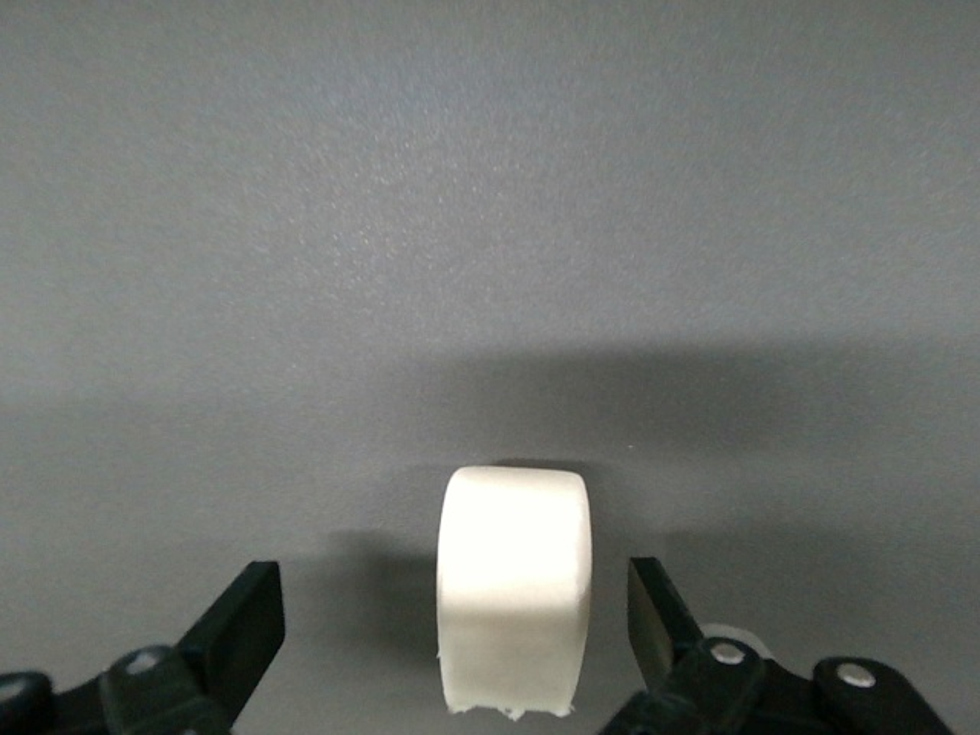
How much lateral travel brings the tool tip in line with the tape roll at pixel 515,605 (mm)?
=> 15 millimeters right
